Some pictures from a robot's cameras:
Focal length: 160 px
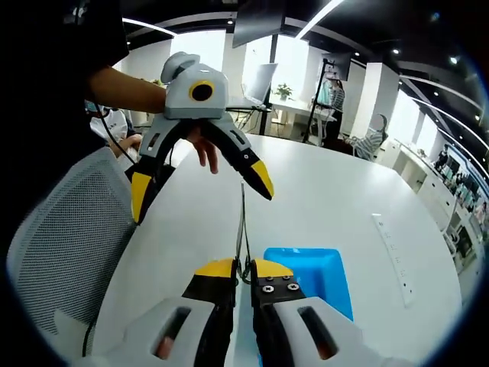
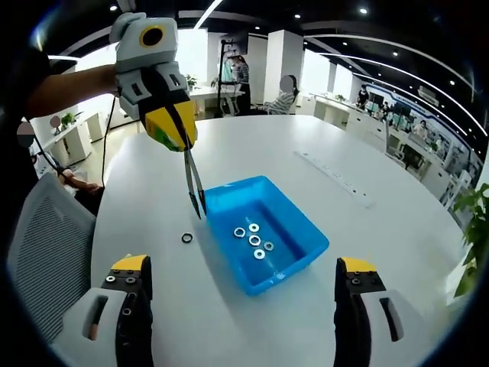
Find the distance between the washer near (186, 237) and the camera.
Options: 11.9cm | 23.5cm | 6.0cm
23.5cm
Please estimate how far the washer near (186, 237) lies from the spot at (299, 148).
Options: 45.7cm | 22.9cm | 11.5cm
45.7cm
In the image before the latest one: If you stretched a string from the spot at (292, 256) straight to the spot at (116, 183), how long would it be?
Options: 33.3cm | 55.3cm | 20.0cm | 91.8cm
33.3cm
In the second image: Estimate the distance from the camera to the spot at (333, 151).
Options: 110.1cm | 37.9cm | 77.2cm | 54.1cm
54.1cm
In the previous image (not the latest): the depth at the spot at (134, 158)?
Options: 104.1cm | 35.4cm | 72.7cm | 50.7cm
72.7cm
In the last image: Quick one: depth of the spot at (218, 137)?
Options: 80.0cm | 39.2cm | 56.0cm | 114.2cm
56.0cm
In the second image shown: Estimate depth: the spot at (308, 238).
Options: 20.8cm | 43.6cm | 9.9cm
20.8cm
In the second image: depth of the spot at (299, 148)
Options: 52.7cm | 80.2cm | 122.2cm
52.7cm
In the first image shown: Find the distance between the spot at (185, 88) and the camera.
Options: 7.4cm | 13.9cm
13.9cm
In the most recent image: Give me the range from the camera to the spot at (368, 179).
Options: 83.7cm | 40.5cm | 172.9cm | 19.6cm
40.5cm
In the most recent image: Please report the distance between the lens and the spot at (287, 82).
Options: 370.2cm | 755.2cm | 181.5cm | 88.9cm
181.5cm
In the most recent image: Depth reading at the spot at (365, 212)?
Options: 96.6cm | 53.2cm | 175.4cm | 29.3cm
29.3cm
